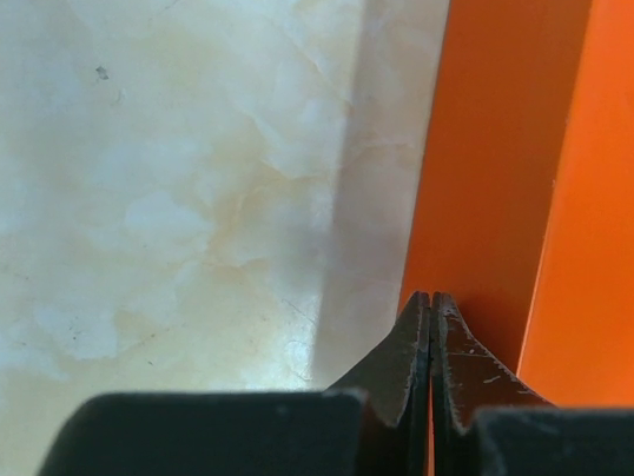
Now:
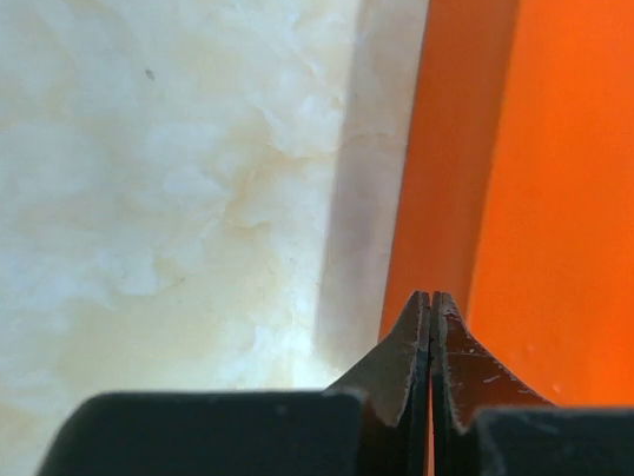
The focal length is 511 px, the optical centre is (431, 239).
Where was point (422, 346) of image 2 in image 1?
on the gripper
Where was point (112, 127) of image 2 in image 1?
[52, 145]
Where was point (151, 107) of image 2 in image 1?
[105, 117]
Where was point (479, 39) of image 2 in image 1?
[538, 36]
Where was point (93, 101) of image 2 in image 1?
[23, 110]
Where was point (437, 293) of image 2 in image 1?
on the gripper
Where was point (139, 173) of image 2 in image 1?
[92, 205]
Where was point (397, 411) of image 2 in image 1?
on the gripper
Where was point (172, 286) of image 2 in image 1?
[140, 345]
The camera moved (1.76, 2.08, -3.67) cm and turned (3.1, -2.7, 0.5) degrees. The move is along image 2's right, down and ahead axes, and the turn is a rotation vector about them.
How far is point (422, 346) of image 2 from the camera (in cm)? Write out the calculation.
Same point in image 1: it moves with the camera, so can't triangulate
Estimated depth ≈ 10.3 cm
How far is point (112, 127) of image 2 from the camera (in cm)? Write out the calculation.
Same point in image 1: (52, 145)
Lens distortion: small
Corrected for the turn = (52, 145) rotated by (-3.1, 2.7, -0.5) degrees = (90, 179)
Disparity in y = 179 − 127 = 52 px
Pixels from centre = 179 − 239 = -60 px
Depth = (focal length × move down − pixels from centre × move ahead) / disparity = (511 × 2.08 − (-60) × (-3.67)) / 52 = (1062.88 − 220.2) / 52 = 842.68 / 52 = 16.2 cm
